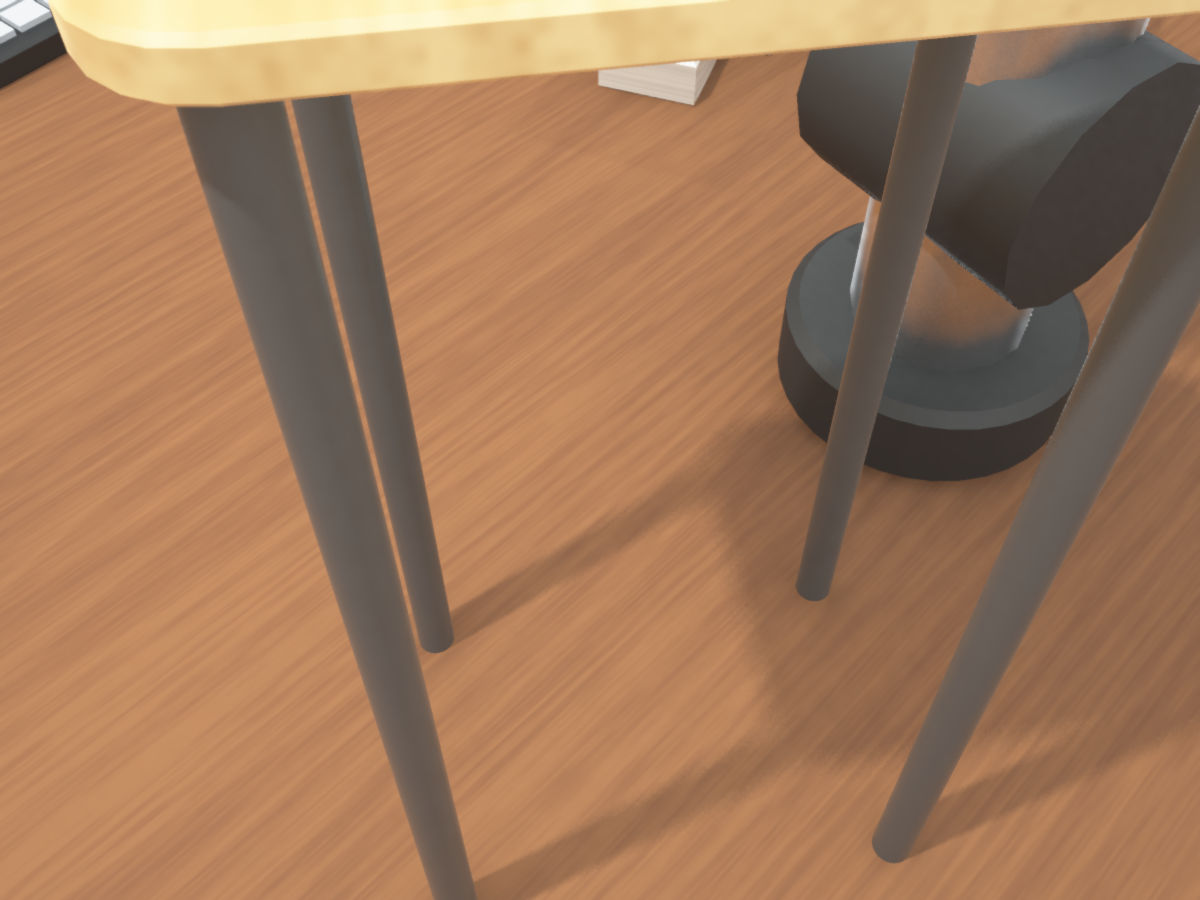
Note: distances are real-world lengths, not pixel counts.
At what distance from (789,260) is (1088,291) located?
0.113 metres

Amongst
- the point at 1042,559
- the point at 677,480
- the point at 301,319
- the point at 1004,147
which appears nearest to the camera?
the point at 301,319

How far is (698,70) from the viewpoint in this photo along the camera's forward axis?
532mm

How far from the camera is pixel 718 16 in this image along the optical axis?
11.7 centimetres

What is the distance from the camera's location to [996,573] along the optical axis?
23.1cm

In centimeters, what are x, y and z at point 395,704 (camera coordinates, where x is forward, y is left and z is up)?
(22.3, 3.7, -4.6)

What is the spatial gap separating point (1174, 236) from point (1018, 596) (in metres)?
0.087

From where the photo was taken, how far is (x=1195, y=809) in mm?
345

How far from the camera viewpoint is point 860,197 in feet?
1.659

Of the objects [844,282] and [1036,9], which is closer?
[1036,9]

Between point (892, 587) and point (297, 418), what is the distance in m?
0.269

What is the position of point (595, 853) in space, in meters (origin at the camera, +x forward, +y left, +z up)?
(0.338, 0.001, -0.110)

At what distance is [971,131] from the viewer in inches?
12.70

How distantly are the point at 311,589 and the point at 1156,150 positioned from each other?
10.93 inches

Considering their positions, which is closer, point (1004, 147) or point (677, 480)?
point (1004, 147)

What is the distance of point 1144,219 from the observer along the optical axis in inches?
14.35

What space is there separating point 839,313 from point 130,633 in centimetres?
24.9

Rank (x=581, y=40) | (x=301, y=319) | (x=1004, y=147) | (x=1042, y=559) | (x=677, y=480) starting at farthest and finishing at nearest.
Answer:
1. (x=677, y=480)
2. (x=1004, y=147)
3. (x=1042, y=559)
4. (x=301, y=319)
5. (x=581, y=40)

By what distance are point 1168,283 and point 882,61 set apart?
192 mm

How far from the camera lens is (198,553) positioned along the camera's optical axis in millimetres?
399

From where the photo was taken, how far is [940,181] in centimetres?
33.3

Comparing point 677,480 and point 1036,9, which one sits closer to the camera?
point 1036,9

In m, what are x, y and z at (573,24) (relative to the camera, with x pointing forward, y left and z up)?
(0.116, 0.002, 0.040)
